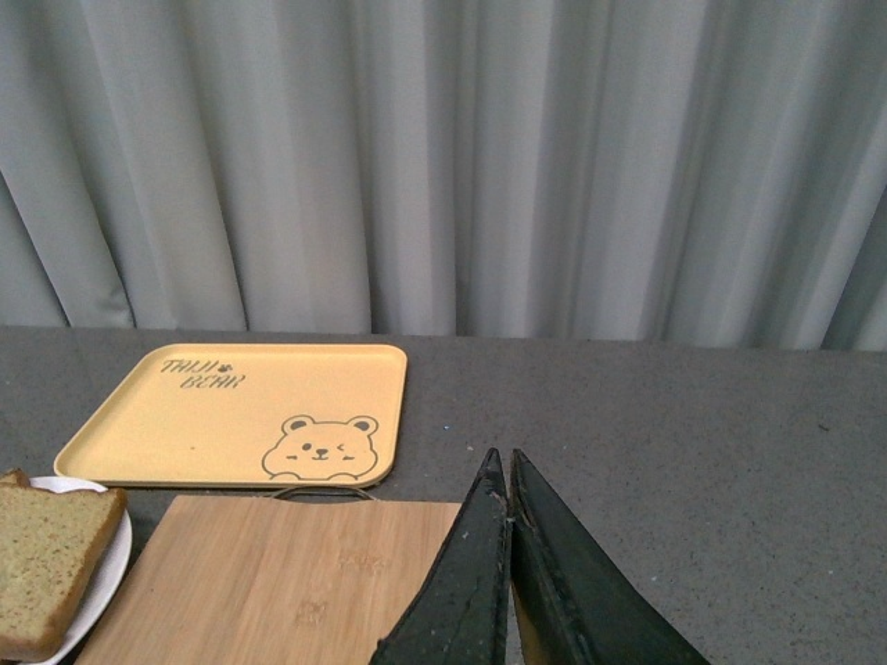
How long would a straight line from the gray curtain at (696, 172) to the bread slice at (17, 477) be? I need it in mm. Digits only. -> 721
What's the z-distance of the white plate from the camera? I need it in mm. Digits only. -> 380
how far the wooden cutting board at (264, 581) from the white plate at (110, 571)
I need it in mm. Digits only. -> 106
